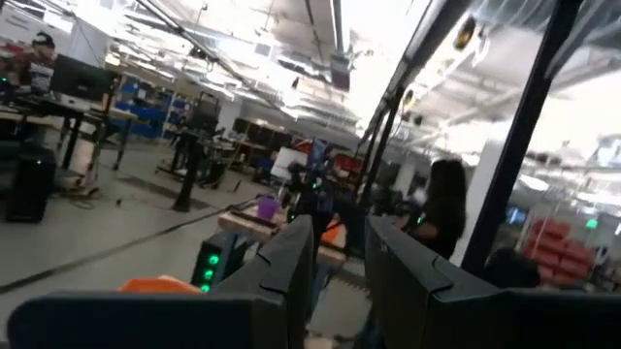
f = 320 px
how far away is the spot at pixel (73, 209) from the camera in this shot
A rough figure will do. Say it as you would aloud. Three hundred thirty centimetres.
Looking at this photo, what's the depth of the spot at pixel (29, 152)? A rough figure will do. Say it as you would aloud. Two hundred eighty-four centimetres.
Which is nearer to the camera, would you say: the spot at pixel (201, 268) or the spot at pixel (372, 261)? The spot at pixel (372, 261).
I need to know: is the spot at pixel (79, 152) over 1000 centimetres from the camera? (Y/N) N.
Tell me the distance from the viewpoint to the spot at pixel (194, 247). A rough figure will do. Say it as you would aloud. Three hundred forty centimetres.
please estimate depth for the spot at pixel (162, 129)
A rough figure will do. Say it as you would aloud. Five hundred sixty-five centimetres.
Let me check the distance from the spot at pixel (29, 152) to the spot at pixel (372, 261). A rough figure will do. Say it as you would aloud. Three hundred eighty centimetres.
